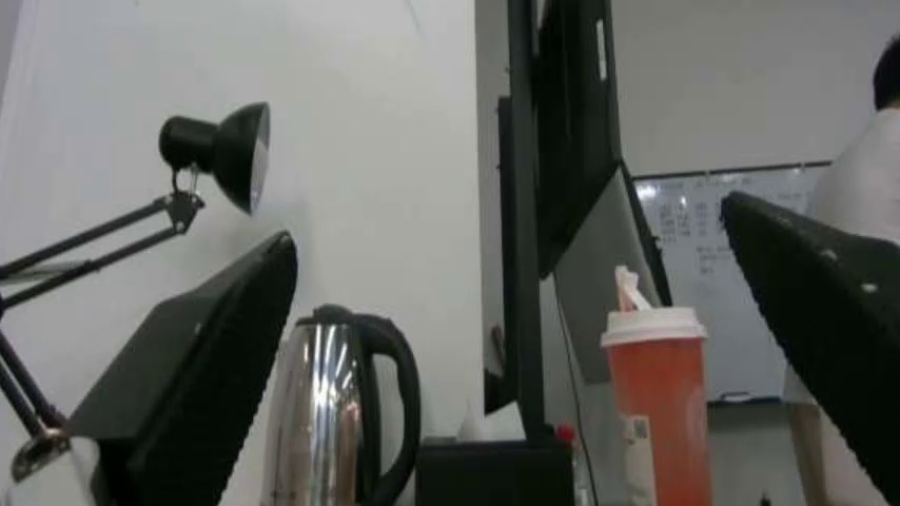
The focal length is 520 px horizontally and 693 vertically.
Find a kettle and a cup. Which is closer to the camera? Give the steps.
Kettle: pixel (333, 425), depth ≈ 64.6 cm
Cup: pixel (660, 419), depth ≈ 40.7 cm
Depths: 40.7 < 64.6
Closer to the camera: cup
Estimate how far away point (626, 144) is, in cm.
284.5
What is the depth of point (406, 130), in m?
0.881
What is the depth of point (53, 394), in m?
0.790
